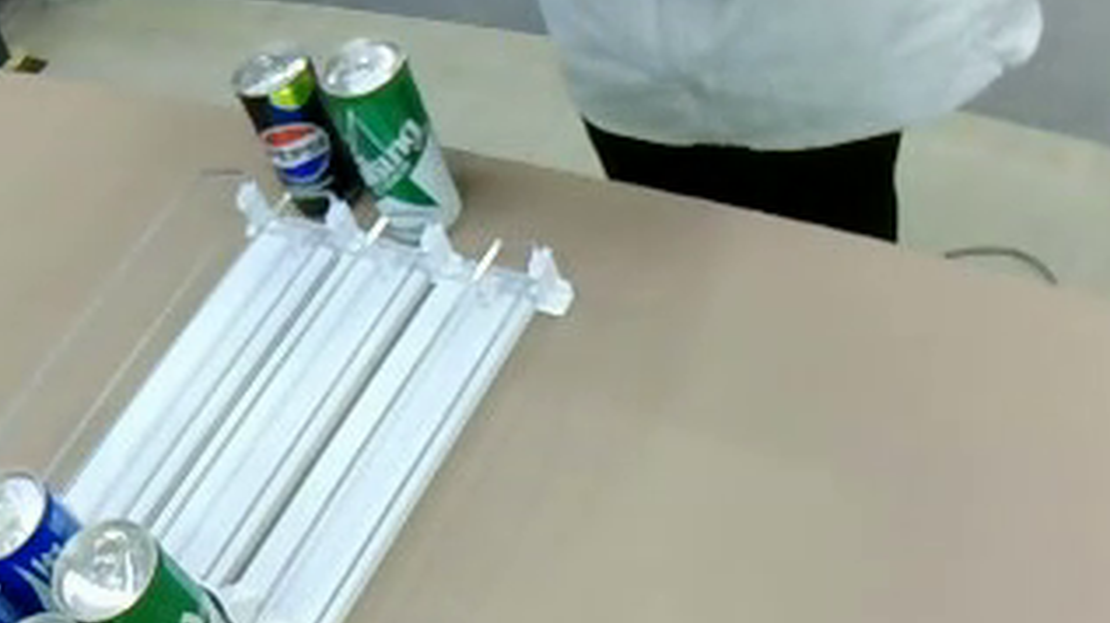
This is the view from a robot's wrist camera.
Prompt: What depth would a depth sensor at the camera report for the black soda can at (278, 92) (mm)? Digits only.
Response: 756

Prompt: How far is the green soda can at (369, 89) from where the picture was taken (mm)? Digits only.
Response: 705

